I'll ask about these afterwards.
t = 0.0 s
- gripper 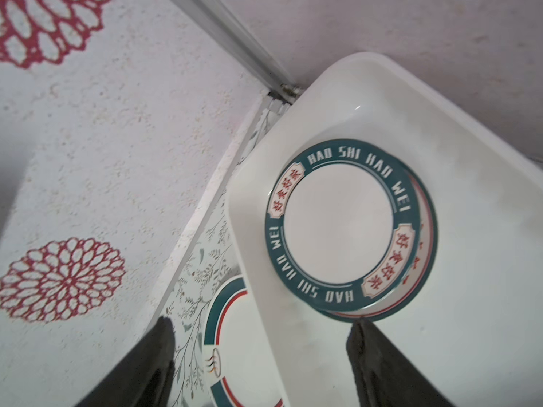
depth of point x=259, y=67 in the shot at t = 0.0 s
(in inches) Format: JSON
{"estimate_in": 16.2}

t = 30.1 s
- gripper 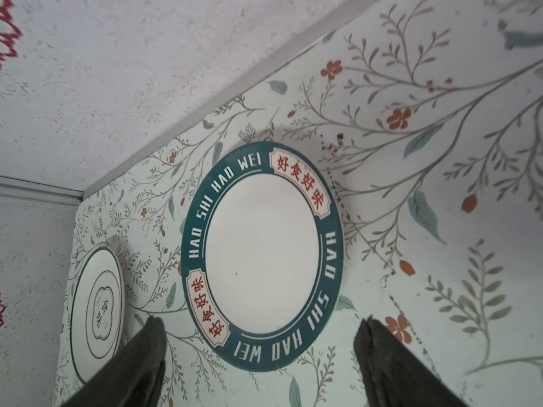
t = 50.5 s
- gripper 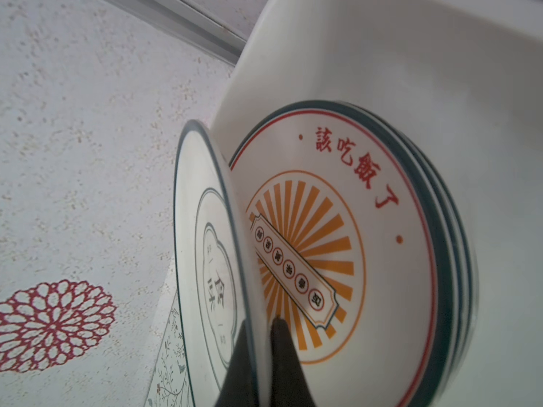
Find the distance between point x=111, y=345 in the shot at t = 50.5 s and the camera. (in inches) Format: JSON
{"estimate_in": 18.3}

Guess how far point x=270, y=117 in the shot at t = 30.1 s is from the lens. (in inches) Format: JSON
{"estimate_in": 9.9}

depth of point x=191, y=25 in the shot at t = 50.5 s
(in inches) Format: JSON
{"estimate_in": 11.6}

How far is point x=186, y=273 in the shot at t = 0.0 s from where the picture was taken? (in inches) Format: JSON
{"estimate_in": 19.1}

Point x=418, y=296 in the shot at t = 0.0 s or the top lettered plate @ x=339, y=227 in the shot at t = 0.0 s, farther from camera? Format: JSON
{"estimate": "top lettered plate @ x=339, y=227 in the shot at t = 0.0 s"}

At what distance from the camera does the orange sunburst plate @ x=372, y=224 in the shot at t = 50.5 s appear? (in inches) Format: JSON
{"estimate_in": 4.4}

